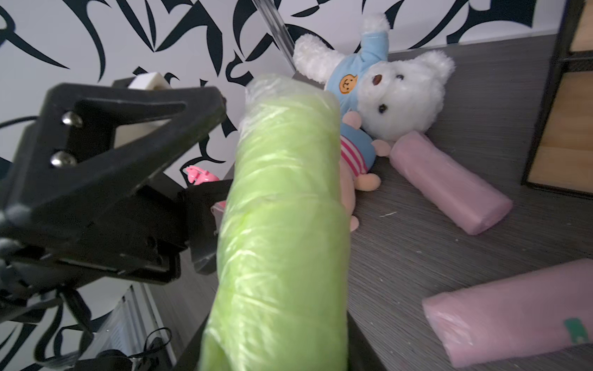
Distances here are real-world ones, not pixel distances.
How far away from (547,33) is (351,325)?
51.5cm

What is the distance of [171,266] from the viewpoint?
166 millimetres

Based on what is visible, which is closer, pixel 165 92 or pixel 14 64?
pixel 165 92

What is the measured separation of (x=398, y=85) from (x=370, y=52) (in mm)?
93

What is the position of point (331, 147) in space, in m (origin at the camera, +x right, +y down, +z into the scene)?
(0.014, -0.015, 0.100)

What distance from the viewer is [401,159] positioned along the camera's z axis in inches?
13.14

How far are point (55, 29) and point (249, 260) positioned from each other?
61.0 centimetres

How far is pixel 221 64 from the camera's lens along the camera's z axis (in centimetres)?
61.7

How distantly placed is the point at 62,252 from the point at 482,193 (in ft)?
1.12

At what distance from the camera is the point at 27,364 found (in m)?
0.50

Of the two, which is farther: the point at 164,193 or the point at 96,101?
the point at 164,193

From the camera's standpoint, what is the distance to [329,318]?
7.2 cm

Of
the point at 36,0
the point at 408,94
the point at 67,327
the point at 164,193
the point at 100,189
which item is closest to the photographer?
the point at 100,189

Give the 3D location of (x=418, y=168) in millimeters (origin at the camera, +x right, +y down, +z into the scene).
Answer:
(156, -21, 315)

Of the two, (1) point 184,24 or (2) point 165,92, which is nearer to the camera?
(2) point 165,92

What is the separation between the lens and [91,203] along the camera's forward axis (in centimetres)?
8.7

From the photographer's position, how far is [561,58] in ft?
0.57

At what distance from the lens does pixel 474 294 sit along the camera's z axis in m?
0.23

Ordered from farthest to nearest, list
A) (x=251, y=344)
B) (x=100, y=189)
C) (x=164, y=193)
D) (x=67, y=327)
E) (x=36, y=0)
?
1. (x=67, y=327)
2. (x=36, y=0)
3. (x=164, y=193)
4. (x=100, y=189)
5. (x=251, y=344)

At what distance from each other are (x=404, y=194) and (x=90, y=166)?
0.35 m

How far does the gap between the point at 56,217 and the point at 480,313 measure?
296 mm

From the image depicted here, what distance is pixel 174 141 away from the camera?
0.308 feet

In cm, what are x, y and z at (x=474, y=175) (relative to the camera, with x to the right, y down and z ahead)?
(20.0, -1.0, 28.0)
